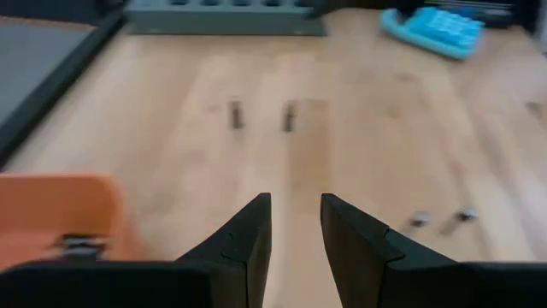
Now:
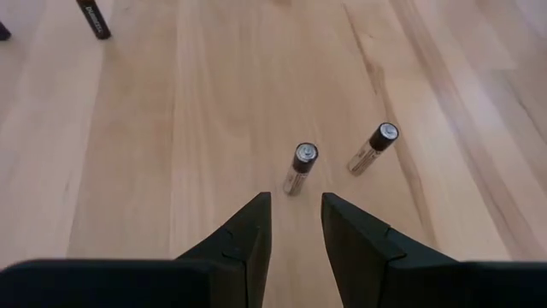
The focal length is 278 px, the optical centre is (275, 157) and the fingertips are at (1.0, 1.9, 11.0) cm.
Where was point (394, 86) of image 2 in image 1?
[471, 180]
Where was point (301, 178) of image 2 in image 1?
[414, 231]
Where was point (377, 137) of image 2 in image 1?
[461, 214]
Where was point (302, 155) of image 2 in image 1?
[420, 217]
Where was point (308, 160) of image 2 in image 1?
[423, 220]
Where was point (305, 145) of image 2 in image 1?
[422, 212]
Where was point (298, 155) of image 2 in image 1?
[417, 217]
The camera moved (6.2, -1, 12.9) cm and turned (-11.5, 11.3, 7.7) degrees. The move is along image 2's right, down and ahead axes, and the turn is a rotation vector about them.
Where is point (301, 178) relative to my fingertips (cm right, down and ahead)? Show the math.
In image 1: (414, 231)
Lens distortion: small
Corrected for the turn = (414, 231) rotated by (11.5, -11.3, -7.7) degrees = (352, 157)
Parallax in x = 352 - 301 = 51 px
Pixels from centre = 352 - 275 = 77 px
Depth = (focal length × move right - pixels from centre × move ahead) / parallax = (278 × 6.2 - 77 × 12.9) / 51 = (1723.6 - 993.3) / 51 = 730.3 / 51 = 14.3 cm
Right of the camera = (x - centre x) × depth / focal length = (301 - 275) × 14.3 / 278 = 1.3 cm
Down from the camera = (y - centre y) × depth / focal length = (178 - 157) × 14.3 / 278 = 1.1 cm
Offset = (right, down, depth) - fingertips = (1.3, 1.1, 14.3) - (1.0, 1.9, 11.0) = (0.3, -0.8, 3.3) cm
Between the fingers? no
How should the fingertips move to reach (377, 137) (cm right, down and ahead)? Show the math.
In image 1: (461, 214)
Lens distortion: small, but the point shifts too little to triangulate reliably
Estimated depth ≈ 13.6 cm
Right of the camera = (x - centre x) × depth / focal length = (377 - 275) × 13.6 / 278 = 5.0 cm
Down from the camera = (y - centre y) × depth / focal length = (137 - 157) × 13.6 / 278 = -1.0 cm
Offset = (right, down, depth) - fingertips = (5.0, -1.0, 13.6) - (1.0, 1.9, 11.0) = (4.0, -2.9, 2.6) cm
Between the fingers? no
